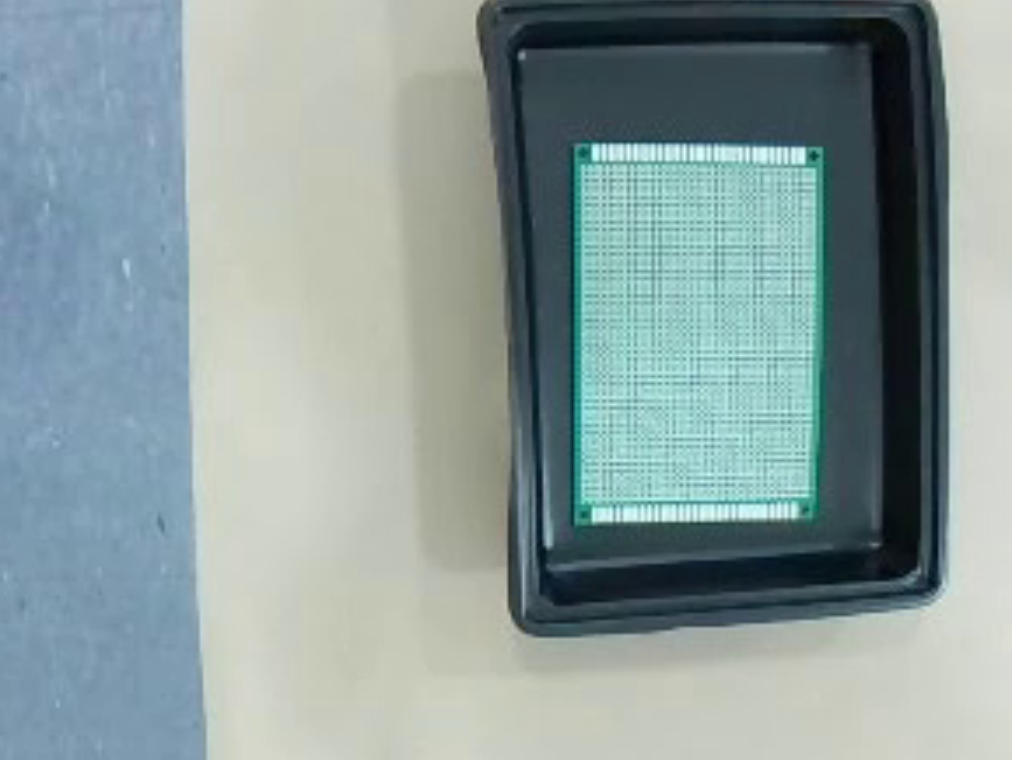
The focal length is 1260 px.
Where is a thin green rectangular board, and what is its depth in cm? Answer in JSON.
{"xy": [695, 236], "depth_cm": 37.6}
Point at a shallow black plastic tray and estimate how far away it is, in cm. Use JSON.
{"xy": [681, 64], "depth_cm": 36.4}
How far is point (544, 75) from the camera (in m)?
0.367
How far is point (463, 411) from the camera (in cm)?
39.5
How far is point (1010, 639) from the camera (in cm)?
40.3
